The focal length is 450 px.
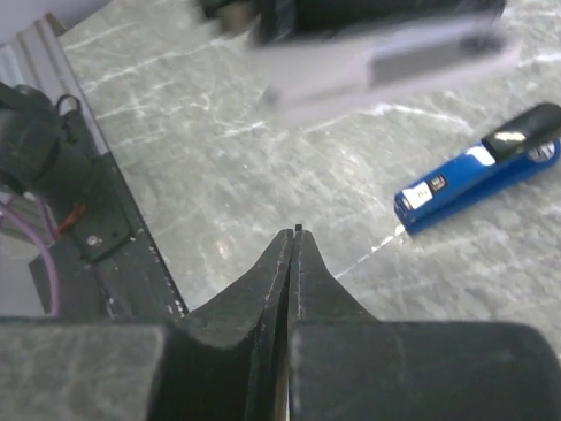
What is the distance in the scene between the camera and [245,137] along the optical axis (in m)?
0.48

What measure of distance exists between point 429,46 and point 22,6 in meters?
0.65

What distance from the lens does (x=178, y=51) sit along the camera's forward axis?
1.810 ft

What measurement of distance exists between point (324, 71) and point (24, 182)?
35.9 centimetres

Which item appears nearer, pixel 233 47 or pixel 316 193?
pixel 316 193

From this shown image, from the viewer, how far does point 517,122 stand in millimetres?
335

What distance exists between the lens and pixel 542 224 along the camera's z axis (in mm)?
358

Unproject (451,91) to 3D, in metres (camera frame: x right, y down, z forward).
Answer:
(0.167, -0.116, 0.425)

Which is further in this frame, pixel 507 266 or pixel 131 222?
pixel 131 222

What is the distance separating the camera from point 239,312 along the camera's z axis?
0.08 metres

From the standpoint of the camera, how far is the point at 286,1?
128 mm

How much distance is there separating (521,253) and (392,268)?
0.10 m

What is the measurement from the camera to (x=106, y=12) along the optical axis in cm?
62.1

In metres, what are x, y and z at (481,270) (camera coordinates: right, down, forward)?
(0.164, 0.049, 0.361)

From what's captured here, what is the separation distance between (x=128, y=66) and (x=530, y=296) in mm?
511

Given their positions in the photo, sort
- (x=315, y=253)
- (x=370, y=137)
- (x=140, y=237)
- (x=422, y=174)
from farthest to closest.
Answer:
(x=140, y=237)
(x=370, y=137)
(x=422, y=174)
(x=315, y=253)

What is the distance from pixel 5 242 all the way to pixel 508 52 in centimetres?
53.0

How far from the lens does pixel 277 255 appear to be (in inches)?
4.69

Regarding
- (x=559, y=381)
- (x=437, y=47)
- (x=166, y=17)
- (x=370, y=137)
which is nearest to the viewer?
(x=559, y=381)

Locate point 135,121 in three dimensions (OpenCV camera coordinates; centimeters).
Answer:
(-16.9, -10.4, 53.1)

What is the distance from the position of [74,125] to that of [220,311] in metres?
0.53

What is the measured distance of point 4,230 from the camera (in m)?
0.52
